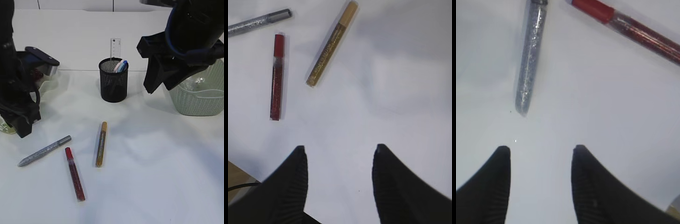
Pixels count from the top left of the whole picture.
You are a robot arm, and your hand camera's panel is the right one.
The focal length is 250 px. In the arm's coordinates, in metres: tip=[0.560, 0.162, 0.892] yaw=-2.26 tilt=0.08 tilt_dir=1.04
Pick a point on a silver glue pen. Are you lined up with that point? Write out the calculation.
Silver glue pen: at (528, 60)
Going straight down, the gripper lands at: (549, 84)
Gap right in the picture ≈ -0.018 m
Gap up in the picture ≈ 0.024 m
Picture right, in the arm's axes = (cos(yaw), sin(yaw)) = (cos(-2.26), sin(-2.26)) = (-0.636, -0.772)
Picture up, in the arm's axes = (-sin(yaw), cos(yaw)) = (0.772, -0.636)
Move = gap right · picture right + gap up · picture up = -0.018 · (-0.636, -0.772) + 0.024 · (0.772, -0.636) = (0.030, -0.001) m
Goal = tip + move = (0.560, 0.162) + (0.030, -0.001) = (0.590, 0.161) m
Distance to move = √(0.030² + (-0.001)²) = 0.030 m
Lined up (within 0.02 m)? 0.030 ≥ 0.02, so no
